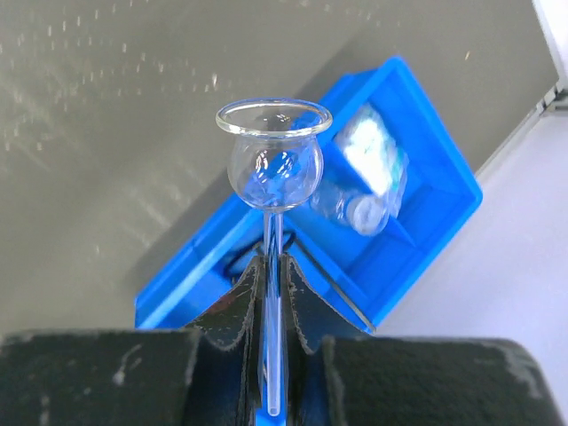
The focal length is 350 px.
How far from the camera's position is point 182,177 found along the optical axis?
1.136 feet

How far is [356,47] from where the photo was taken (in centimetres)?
38.1

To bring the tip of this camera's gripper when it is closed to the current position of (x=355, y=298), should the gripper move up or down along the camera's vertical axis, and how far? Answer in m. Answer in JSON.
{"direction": "down", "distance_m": 0.074}

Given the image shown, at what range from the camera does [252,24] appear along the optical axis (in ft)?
1.100

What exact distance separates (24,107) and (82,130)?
1.73 inches

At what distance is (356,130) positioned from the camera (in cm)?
35.8

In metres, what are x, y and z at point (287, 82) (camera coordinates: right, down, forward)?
(0.004, -0.139, 0.363)

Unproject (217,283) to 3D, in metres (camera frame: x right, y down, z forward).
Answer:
(-0.073, 0.075, 0.384)

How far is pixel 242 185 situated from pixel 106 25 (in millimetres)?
261

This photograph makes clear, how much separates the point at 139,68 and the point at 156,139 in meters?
0.063

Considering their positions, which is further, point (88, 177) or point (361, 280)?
point (361, 280)

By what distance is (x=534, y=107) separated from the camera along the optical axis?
1.672ft

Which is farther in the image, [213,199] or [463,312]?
[463,312]

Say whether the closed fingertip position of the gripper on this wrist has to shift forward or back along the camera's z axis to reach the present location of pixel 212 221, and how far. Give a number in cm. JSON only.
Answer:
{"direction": "forward", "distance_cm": 20.8}

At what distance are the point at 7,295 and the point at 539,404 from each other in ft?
1.309

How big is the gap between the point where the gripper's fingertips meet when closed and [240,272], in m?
0.231

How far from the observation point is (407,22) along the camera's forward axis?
1.302 feet

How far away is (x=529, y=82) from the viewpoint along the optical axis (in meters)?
0.491

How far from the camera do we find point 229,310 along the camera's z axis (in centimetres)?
8.8

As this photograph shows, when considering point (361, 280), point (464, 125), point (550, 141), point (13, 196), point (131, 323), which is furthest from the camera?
point (550, 141)

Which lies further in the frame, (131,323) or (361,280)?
(361,280)

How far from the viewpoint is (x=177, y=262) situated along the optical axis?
0.348 m

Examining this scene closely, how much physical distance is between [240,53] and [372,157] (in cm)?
16.7

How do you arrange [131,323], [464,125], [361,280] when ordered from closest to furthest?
[131,323]
[361,280]
[464,125]

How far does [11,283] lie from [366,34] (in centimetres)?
43.5

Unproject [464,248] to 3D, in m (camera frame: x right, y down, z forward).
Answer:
(0.260, 0.047, 0.497)

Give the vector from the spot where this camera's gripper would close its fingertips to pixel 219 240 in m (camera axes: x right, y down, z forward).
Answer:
(-0.050, 0.001, 0.142)
